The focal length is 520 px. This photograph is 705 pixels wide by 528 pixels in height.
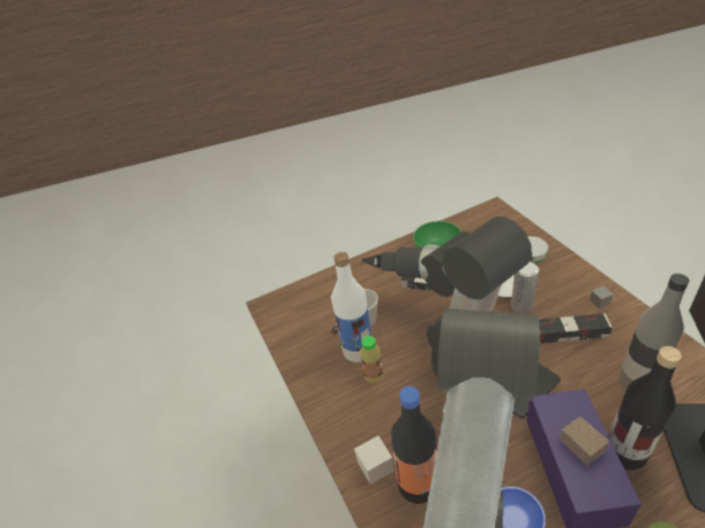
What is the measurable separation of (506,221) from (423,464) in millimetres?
444

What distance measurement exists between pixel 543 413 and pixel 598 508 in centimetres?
18.7

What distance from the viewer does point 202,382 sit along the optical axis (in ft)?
7.095

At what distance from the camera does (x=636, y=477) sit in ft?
3.108

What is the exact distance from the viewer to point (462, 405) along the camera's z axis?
1.362 feet

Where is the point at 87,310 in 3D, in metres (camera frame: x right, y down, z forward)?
(-1.307, 0.233, 2.598)

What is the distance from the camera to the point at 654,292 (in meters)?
2.214

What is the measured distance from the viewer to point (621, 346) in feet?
3.840

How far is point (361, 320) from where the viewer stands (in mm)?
1151

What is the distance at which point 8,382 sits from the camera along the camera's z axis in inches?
90.69

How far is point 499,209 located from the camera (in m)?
1.613

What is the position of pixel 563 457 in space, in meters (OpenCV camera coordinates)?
(0.375, 0.344, 0.905)

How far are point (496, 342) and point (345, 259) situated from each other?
0.666 meters

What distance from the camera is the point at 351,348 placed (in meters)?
1.204

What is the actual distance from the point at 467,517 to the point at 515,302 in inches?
36.79

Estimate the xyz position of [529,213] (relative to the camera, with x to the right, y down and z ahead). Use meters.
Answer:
(0.931, -0.267, 2.732)
